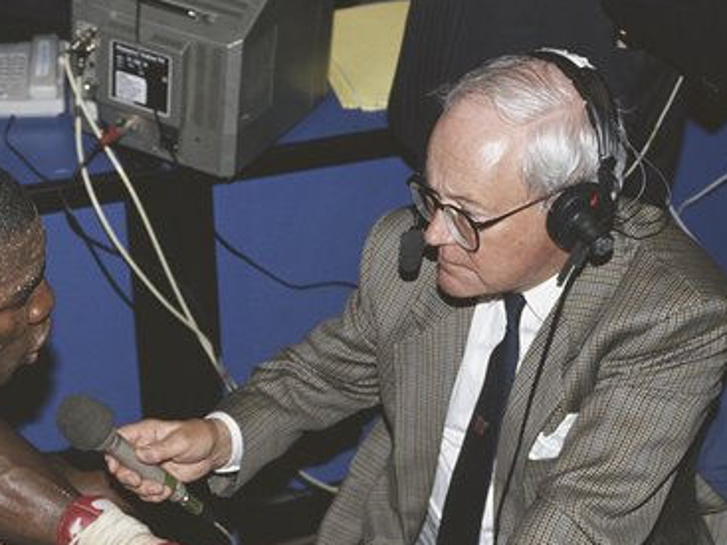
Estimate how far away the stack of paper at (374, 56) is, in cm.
264.5
